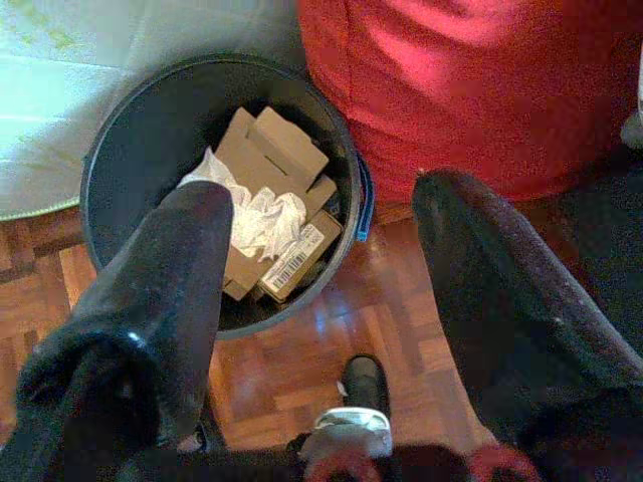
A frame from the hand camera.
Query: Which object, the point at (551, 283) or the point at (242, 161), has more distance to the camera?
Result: the point at (242, 161)
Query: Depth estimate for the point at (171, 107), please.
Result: about 46.0cm
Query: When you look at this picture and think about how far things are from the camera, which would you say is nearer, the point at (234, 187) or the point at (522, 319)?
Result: the point at (522, 319)
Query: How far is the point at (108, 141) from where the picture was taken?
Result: about 42.4cm
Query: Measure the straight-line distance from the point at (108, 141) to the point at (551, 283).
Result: about 45.8cm
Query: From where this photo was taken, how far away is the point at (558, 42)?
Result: about 26.7cm
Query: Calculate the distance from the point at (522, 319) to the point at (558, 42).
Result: about 27.9cm
